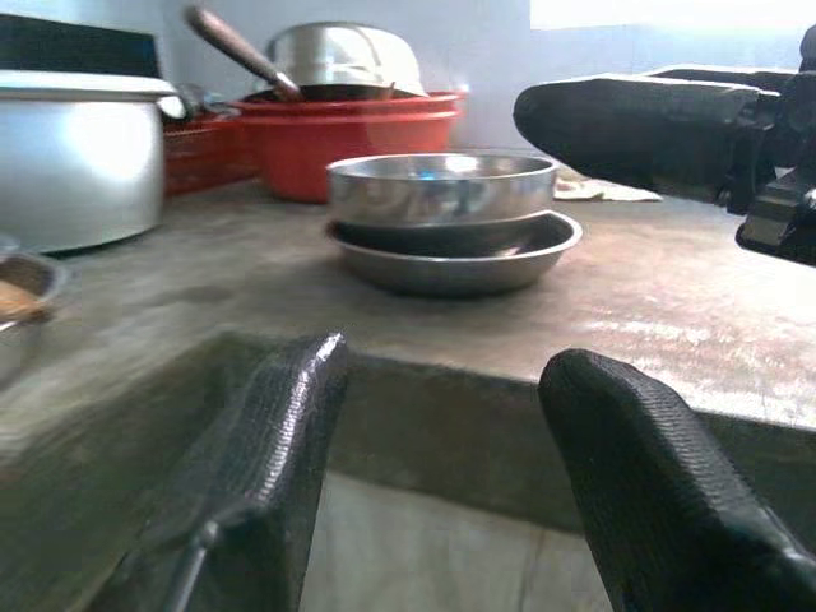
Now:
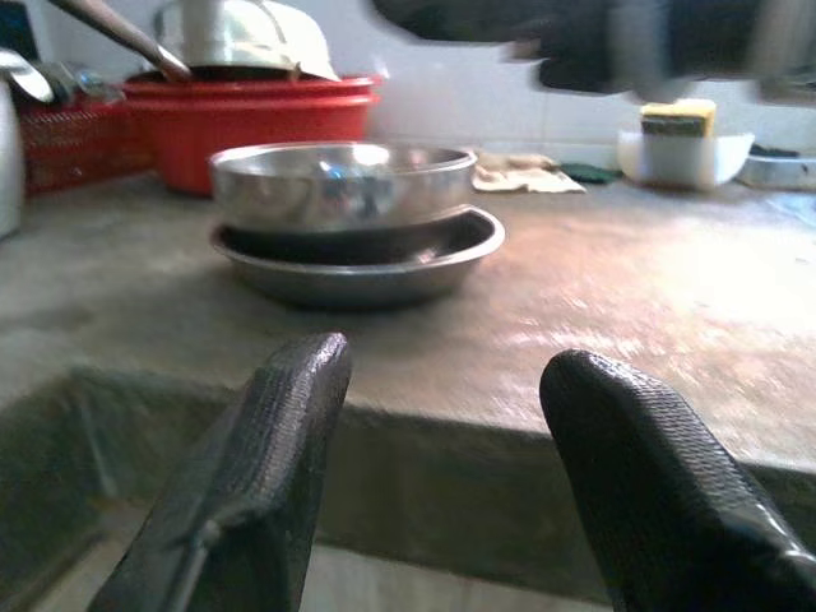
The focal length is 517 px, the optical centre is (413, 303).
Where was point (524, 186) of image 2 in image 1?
[600, 195]
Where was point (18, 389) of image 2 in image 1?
[186, 344]
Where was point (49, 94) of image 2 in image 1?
[181, 113]
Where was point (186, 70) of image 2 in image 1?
[297, 90]
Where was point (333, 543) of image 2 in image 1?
[424, 491]
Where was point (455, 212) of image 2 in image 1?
[535, 214]
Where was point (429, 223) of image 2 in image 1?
[512, 223]
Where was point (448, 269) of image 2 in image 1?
[528, 265]
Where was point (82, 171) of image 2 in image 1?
[197, 178]
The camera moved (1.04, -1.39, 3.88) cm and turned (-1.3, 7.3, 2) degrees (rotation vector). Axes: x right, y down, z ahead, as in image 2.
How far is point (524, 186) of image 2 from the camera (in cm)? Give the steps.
Same point in image 1: (600, 195)
Lens distortion: small
Corrected for the turn = (600, 195) rotated by (1.3, -7.3, -2) degrees = (525, 182)
Parallax in y = 182 - 186 = -4 px, too small to triangulate
Depth by eye ~ 56.0 cm
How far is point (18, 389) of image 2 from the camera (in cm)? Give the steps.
Same point in image 1: (186, 344)
Lens distortion: small
Corrected for the turn = (186, 344) rotated by (1.3, -7.3, -2) degrees = (104, 344)
Parallax in x = 104 - 18 = 86 px
Pixels from centre = 104 - 413 = -309 px
Depth = (focal length * move right - pixels from centre * move ahead) / parallax = (517 * 1.04 - (-309) * 3.88) / 86 = (537.68 - (-1198.92)) / 86 = 1736.6 / 86 = 20.2 cm
